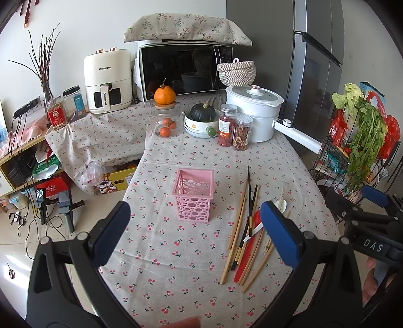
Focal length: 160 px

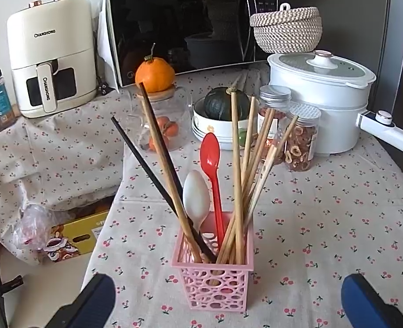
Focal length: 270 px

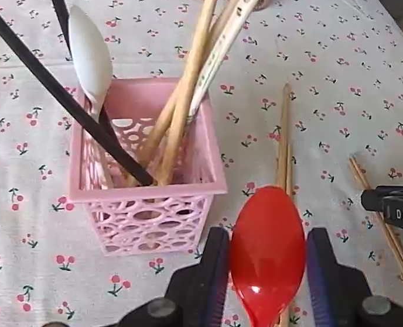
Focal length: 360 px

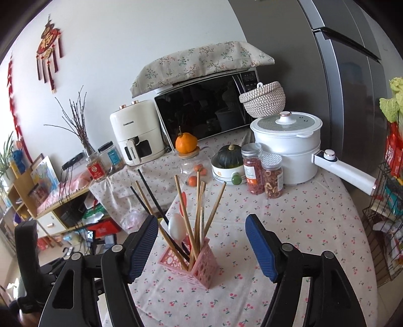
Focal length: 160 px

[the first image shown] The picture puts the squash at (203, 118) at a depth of 22.4 inches.
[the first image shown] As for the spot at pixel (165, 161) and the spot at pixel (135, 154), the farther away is the spot at pixel (135, 154).
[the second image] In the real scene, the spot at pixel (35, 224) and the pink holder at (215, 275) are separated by 21.5 inches, point to point.
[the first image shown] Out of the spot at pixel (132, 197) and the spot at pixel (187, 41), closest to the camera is the spot at pixel (132, 197).
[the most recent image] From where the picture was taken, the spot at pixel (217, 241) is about 14.1 inches away.
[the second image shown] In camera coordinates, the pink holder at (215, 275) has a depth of 9.5 inches.
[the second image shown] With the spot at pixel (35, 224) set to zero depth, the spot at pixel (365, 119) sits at -4.6 inches.
